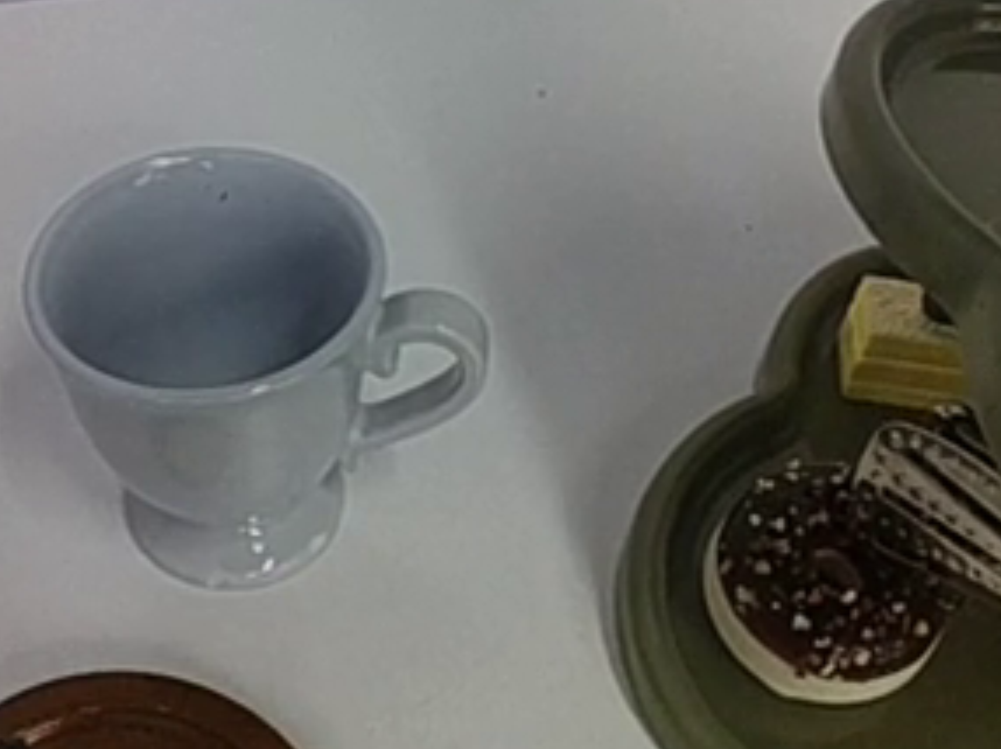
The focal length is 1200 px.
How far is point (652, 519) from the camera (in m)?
0.337
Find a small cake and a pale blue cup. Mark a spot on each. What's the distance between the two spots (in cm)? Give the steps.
Small cake: at (827, 621), depth ≈ 29.1 cm
Pale blue cup: at (215, 323), depth ≈ 32.1 cm
Difference in the image plane ≈ 18.1 cm
Depth difference = 32.1 - 29.1 = 3.0 cm
Straight-line distance = sqrt(difference in the image plane^2 + depth difference^2) = sqrt(18.1^2 + 3.0^2) = 18.3 cm
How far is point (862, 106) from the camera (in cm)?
24.6
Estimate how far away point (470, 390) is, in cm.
29.6
